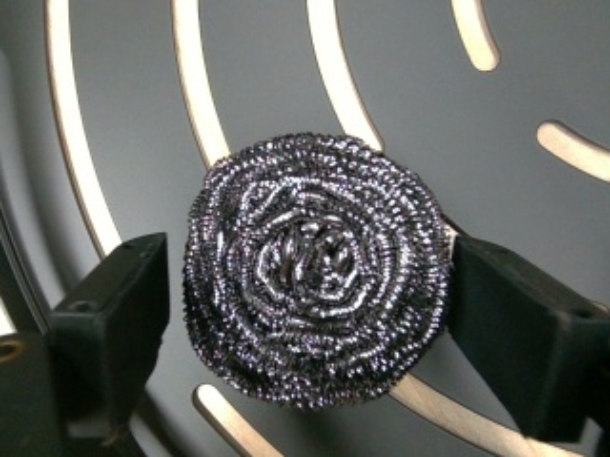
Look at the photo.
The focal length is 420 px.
| camera range to point 119,200 | 11.8 centimetres |
| depth order point 580,58 vs point 271,172 - farther | point 580,58 |
| camera range to point 502,315 | 7.5 centimetres |
| point 424,88 depth from viewpoint | 11.8 centimetres |
